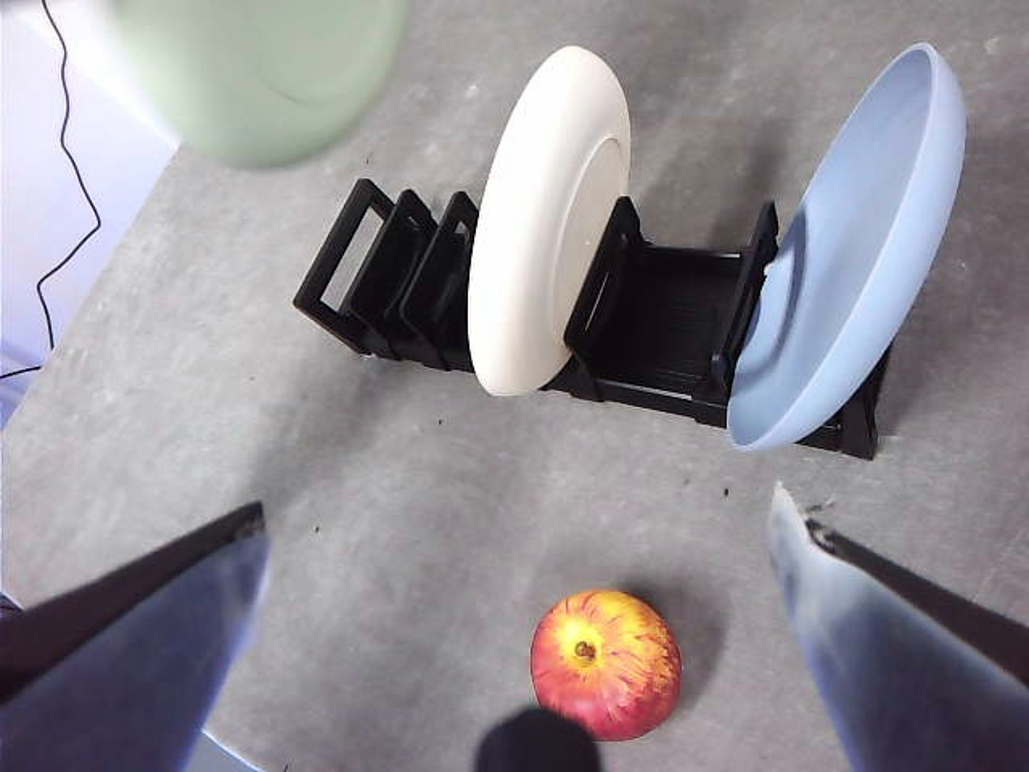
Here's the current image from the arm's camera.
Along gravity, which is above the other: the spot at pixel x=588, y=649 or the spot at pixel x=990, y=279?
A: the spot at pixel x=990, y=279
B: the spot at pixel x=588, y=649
B: the spot at pixel x=588, y=649
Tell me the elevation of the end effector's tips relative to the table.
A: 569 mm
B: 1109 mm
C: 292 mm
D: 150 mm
C: 292 mm
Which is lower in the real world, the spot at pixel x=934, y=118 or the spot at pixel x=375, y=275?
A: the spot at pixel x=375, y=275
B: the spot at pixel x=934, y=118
A: the spot at pixel x=375, y=275
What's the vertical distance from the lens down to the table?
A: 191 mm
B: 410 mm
B: 410 mm
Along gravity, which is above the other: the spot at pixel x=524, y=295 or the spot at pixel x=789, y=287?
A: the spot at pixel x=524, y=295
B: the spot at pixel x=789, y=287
A: the spot at pixel x=524, y=295
